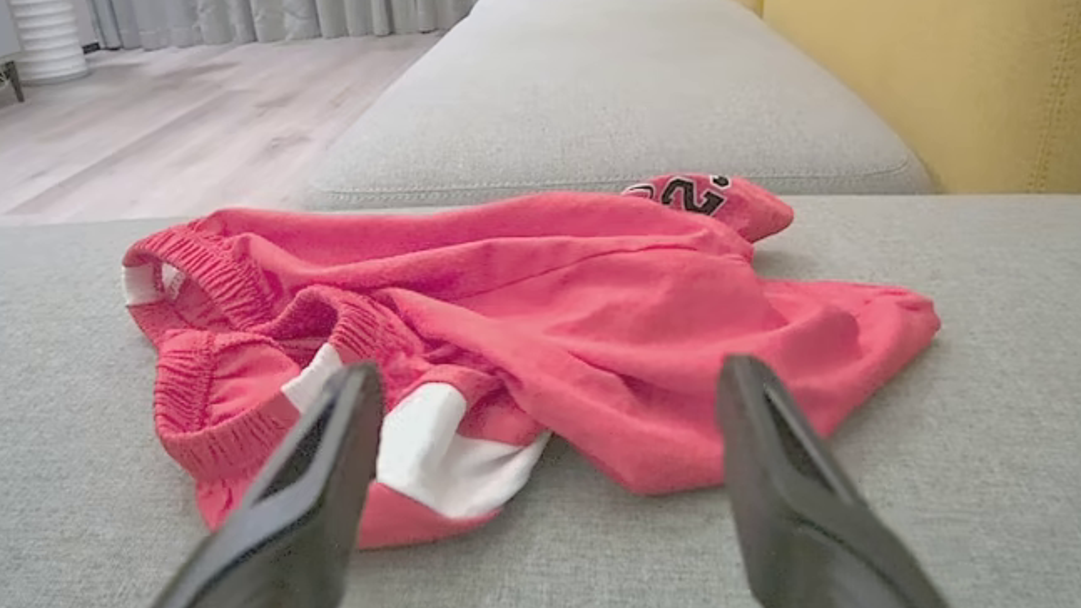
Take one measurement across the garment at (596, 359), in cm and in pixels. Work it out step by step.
Actual span ≈ 27.9 cm
Endpoints: (156, 386), (928, 340)
Apparent span = √((928 - 156)² + (386 - 340)²) = 773 px
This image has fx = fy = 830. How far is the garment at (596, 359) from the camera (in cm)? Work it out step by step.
Depth = focal length · actual span / apparent span = 830 · 27.9 / 773 = 30.0 cm
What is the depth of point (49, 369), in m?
0.35
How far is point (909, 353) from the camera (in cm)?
30.8
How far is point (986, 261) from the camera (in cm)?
39.7
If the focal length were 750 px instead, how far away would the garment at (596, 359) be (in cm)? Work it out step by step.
Depth = focal length · actual span / apparent span = 750 · 27.9 / 773 = 27.1 cm
